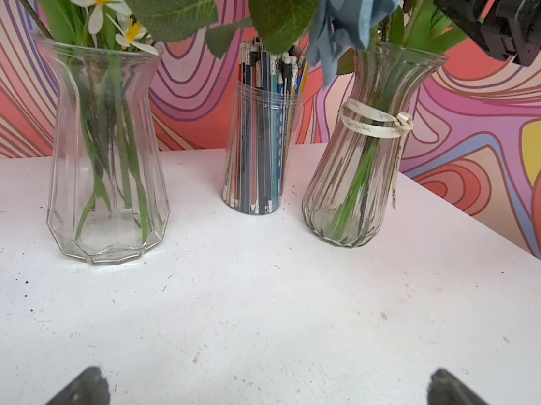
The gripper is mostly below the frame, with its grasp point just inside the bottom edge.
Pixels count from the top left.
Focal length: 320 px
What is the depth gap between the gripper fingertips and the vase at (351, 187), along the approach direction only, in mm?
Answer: 277 millimetres
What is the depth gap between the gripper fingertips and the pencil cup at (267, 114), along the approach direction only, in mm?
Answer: 306 millimetres
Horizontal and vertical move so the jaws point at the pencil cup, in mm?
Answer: 7 millimetres right, 6 millimetres up
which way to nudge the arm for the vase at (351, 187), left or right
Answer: right
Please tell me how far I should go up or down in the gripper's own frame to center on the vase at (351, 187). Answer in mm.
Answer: 64 millimetres down
